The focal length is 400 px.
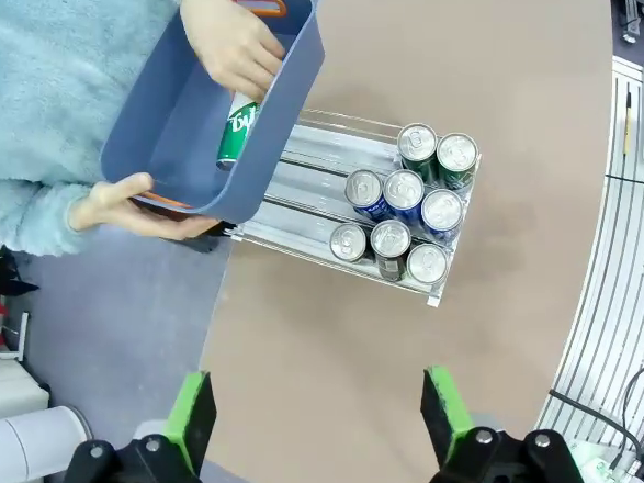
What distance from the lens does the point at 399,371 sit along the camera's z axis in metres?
0.60

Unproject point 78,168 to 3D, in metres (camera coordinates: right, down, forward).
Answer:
(-0.357, -0.109, 0.496)

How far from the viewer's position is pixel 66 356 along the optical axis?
2021 mm

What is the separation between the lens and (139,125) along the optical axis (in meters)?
0.46

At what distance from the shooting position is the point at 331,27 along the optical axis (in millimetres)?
703

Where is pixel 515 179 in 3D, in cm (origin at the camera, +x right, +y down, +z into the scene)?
(30.8, -10.0, 57.4)

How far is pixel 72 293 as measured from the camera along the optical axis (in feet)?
6.74

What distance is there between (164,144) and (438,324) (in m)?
0.48

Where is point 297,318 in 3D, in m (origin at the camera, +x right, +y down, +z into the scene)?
(-0.041, 0.131, 0.660)

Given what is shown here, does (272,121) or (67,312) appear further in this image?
(67,312)

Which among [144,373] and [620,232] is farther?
[144,373]

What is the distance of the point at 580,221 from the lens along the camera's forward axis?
533 millimetres

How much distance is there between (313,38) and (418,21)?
0.36m

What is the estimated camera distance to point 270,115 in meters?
0.39

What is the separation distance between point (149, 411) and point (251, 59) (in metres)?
1.93

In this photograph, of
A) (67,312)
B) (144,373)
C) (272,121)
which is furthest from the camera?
(67,312)

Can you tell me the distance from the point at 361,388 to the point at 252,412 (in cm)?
21.2

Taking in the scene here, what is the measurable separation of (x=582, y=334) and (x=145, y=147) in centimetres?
79.9

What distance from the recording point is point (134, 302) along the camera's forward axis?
1.88 meters

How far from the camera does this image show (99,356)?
1.93m

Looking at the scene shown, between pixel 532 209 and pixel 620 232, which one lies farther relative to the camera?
pixel 620 232

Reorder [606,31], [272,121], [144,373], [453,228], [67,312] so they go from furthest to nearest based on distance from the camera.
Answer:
[67,312] > [144,373] > [606,31] > [453,228] > [272,121]

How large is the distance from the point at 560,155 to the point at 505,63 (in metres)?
0.19
